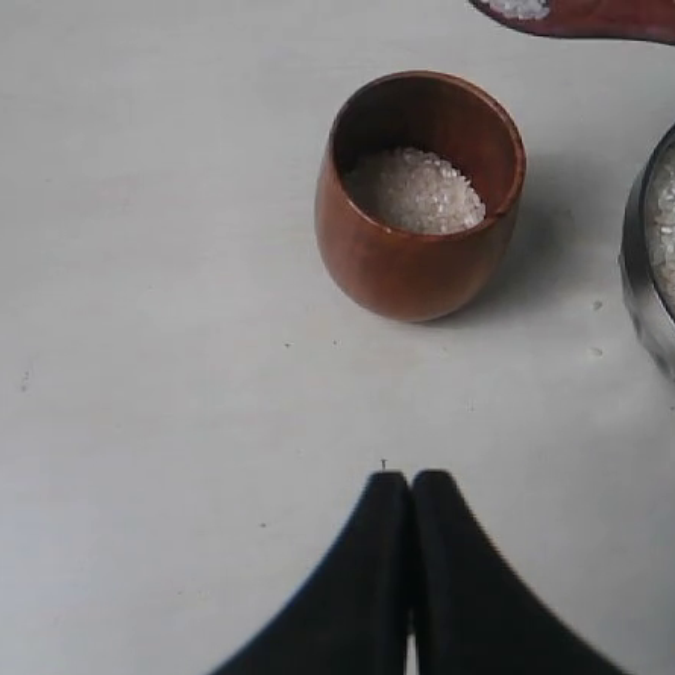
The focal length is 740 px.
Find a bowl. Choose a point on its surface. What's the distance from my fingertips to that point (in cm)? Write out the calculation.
Where the fingertips would meet: pixel (412, 529), depth ≈ 12.0 cm
Bowl: pixel (408, 276), depth ≈ 25.7 cm
Ahead = object depth - fingertip depth = 25.7 - 12.0 = 13.7 cm
Right of the fingertips ≈ 0.1 cm
Down from the fingertips ≈ -5.0 cm
Straight-line distance = sqrt(ahead^2 + right^2 + down^2) = sqrt(13.7^2 + 0.1^2 + (-5.0)^2) = 14.6 cm
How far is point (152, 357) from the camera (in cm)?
29.7
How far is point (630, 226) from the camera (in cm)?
27.4
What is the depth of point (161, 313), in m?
0.304
